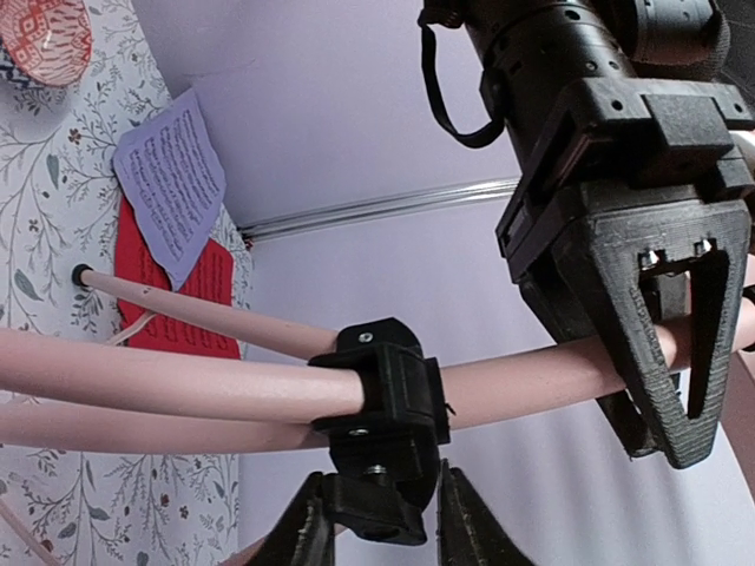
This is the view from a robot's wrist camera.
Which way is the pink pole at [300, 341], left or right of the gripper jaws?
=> From what I can see, left.
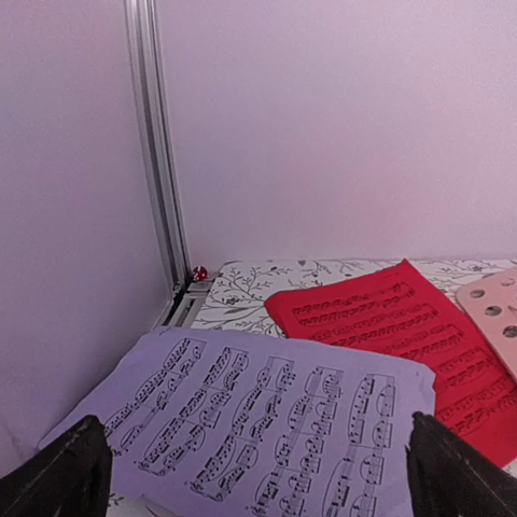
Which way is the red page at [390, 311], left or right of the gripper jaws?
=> From what I can see, right.
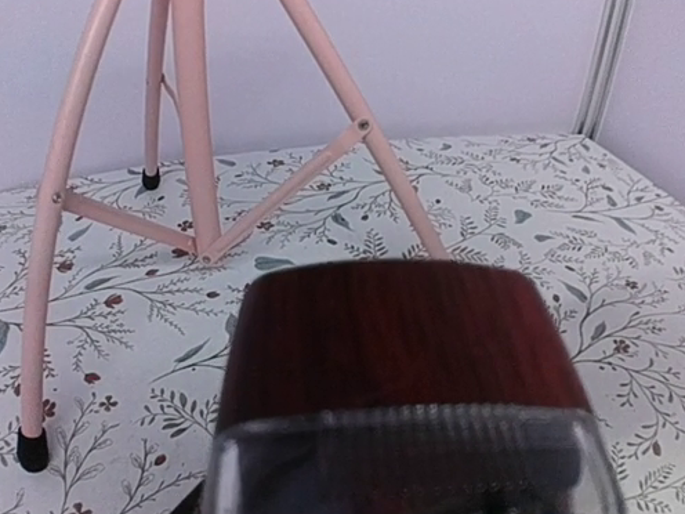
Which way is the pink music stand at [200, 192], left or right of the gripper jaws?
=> From what I can see, left.
